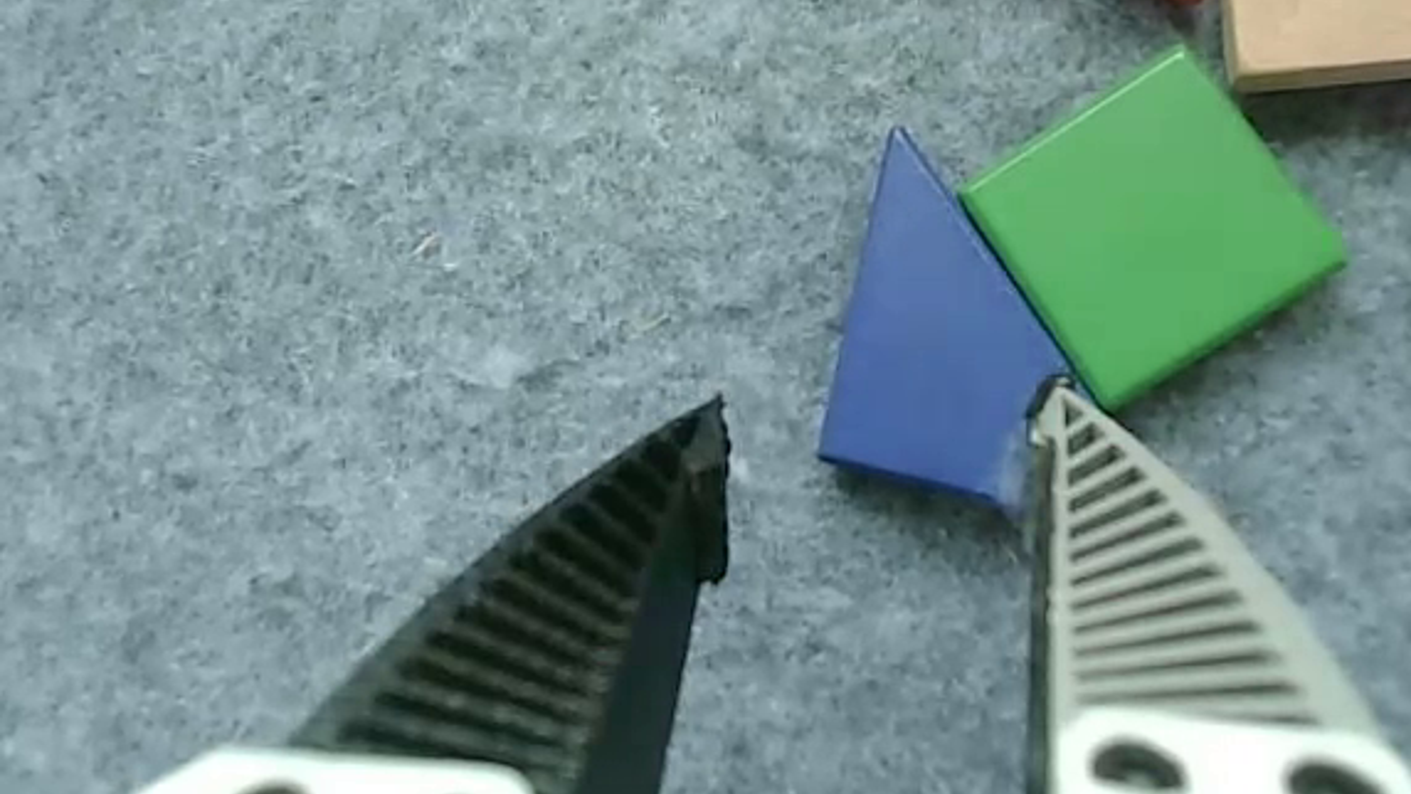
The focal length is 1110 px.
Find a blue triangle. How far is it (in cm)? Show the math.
Location: (926, 351)
Edge pixels: (852, 297), (1054, 343)
Size in the image = √((1054 − 852)² + (343 − 297)²) = 207 px
Physical size ≈ 2.7 cm
Distance = focal length × physical size / size in the image = 1110 × 2.7 / 207 = 14.5 cm
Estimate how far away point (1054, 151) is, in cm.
14.5
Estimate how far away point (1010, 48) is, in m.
0.159
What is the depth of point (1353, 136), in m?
0.146
